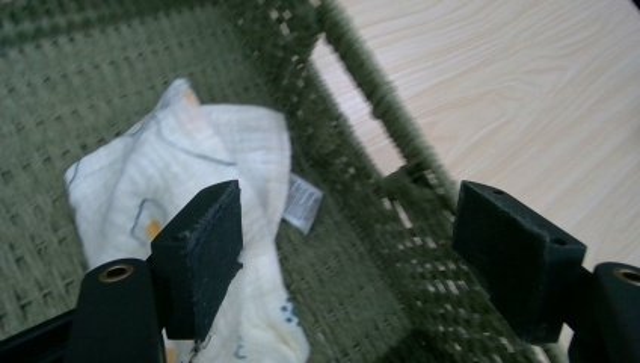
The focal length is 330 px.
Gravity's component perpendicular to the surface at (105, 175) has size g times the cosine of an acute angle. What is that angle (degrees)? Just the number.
17
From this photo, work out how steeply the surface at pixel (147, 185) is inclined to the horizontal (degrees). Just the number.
28
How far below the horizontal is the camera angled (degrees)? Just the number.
67
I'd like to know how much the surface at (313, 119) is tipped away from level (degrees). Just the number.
88
